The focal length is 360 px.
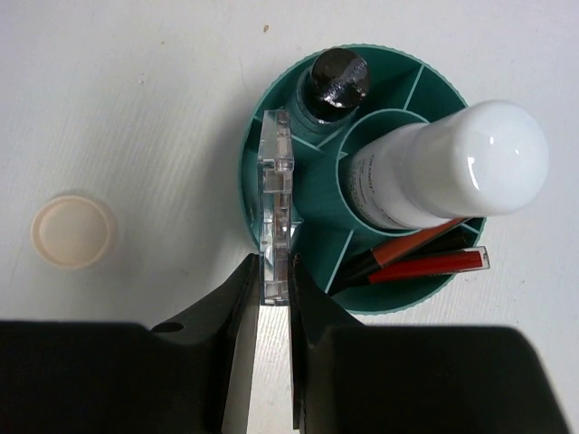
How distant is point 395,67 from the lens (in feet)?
0.675

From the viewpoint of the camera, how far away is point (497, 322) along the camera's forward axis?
0.320 metres

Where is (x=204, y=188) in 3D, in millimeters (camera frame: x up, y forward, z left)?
(25, 267, 65)

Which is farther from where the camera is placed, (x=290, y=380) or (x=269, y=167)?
(x=290, y=380)

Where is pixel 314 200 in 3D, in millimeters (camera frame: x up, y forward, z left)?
(12, 197, -14)

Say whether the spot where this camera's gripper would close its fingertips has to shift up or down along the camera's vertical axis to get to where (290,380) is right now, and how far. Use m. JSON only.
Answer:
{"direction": "down", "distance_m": 0.108}

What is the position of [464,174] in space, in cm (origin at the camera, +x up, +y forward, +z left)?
(1.4, 10.3, -5.1)

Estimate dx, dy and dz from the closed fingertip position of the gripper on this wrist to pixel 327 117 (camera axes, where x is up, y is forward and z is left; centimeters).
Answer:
(7.1, 3.6, -2.6)

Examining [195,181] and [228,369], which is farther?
[195,181]

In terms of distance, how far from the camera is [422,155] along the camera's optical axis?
11.5 centimetres

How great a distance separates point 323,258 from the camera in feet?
0.672

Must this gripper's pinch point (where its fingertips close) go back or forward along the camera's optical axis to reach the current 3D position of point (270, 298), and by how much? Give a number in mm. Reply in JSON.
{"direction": "back", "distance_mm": 19}

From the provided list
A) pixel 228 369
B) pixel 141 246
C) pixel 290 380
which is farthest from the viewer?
pixel 290 380

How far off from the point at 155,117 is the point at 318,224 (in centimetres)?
14.8

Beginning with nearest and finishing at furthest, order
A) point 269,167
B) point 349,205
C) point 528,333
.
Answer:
1. point 269,167
2. point 349,205
3. point 528,333

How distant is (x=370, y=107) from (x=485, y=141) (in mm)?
139

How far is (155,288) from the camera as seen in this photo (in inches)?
10.20

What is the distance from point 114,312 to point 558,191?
403 mm

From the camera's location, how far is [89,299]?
0.250m

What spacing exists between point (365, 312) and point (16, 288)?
0.766 ft

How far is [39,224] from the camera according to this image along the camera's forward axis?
23.8 centimetres

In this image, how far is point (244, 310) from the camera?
9.1cm

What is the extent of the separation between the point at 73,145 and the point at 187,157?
0.258 ft

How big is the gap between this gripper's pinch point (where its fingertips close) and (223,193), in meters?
0.134

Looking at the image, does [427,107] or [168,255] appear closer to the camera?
[427,107]

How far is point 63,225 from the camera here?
242mm
